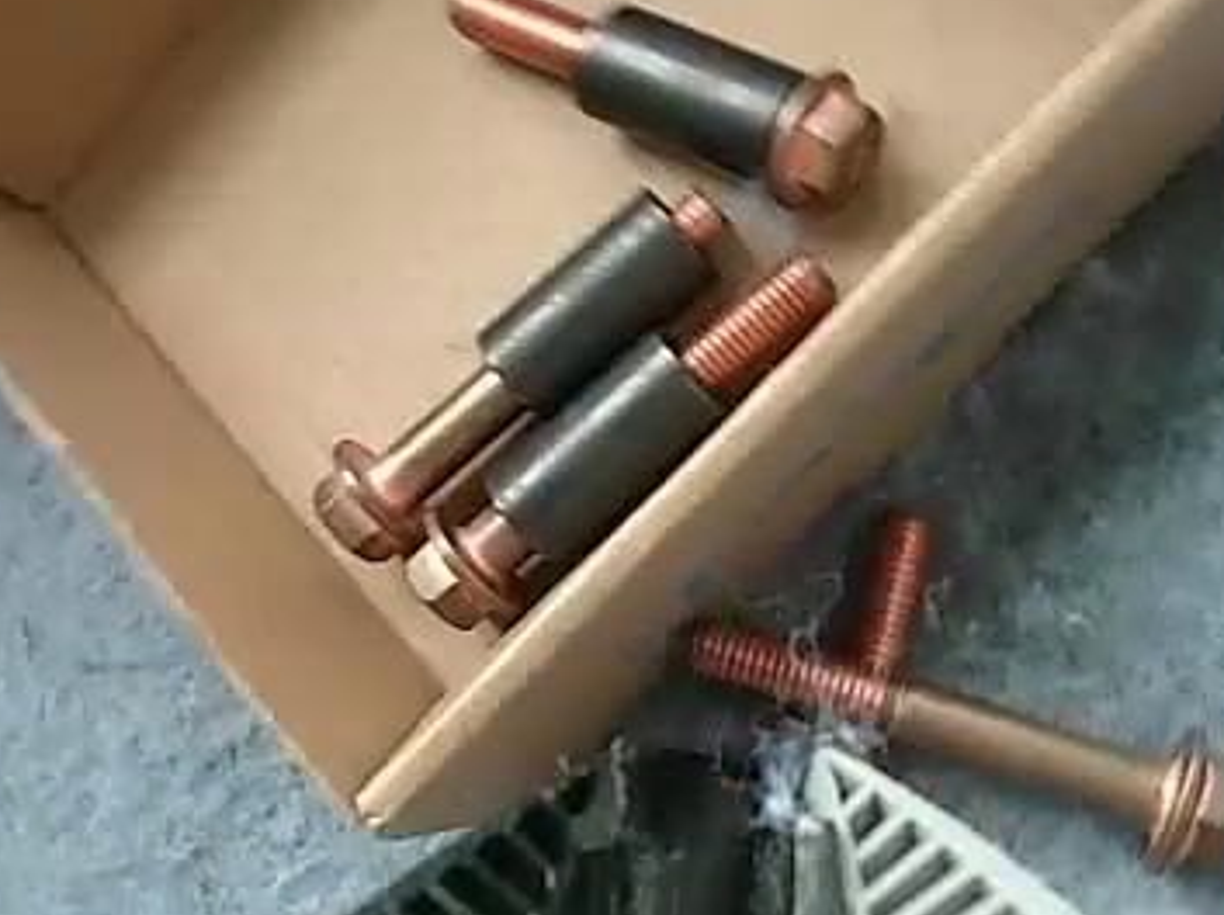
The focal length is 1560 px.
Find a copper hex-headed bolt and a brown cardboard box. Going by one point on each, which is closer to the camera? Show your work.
Copper hex-headed bolt: pixel (771, 123), depth ≈ 21.8 cm
Brown cardboard box: pixel (154, 95), depth ≈ 27.3 cm
Comparison: 21.8 < 27.3
Closer to the camera: copper hex-headed bolt
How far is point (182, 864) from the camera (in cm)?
25.5
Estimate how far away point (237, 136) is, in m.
0.267
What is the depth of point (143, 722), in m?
0.261
